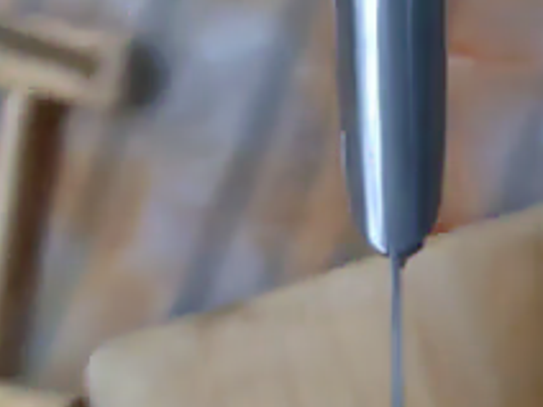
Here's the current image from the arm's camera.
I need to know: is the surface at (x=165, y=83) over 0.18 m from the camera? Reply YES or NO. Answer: YES
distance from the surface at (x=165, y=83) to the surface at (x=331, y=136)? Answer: 0.054 m
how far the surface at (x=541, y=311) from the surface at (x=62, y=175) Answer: 0.153 m
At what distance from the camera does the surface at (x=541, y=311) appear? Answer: 0.320 m
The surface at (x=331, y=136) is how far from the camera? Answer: 0.351 m
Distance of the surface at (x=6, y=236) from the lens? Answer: 0.365 m
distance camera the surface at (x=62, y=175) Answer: 0.369 m
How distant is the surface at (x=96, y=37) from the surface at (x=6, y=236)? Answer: 0.066 m
